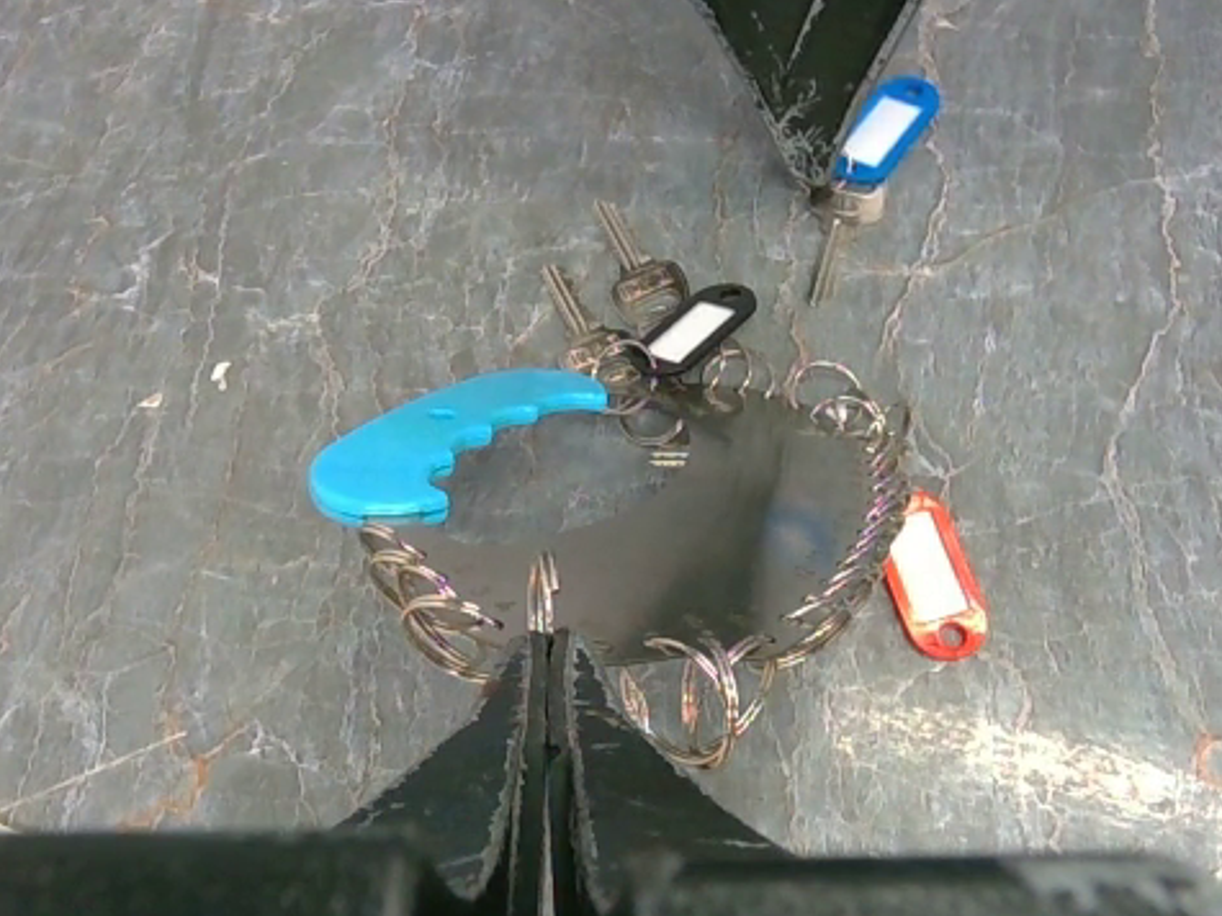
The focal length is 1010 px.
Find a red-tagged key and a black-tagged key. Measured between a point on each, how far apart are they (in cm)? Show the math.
Red-tagged key: pixel (927, 572), depth: about 27.4 cm
Black-tagged key: pixel (688, 335), depth: about 30.4 cm
Difference in the image plane: about 9.3 cm
Depth difference = 30.4 - 27.4 = 3.0 cm
Distance = sqrt(difference in the image plane^2 + depth difference^2) = sqrt(9.3^2 + 3.0^2) = 9.8 cm
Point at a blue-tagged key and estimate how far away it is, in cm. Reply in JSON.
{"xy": [899, 109], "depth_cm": 32.7}
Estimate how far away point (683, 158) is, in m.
0.342
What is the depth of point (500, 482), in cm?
30.8
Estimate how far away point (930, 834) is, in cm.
25.4
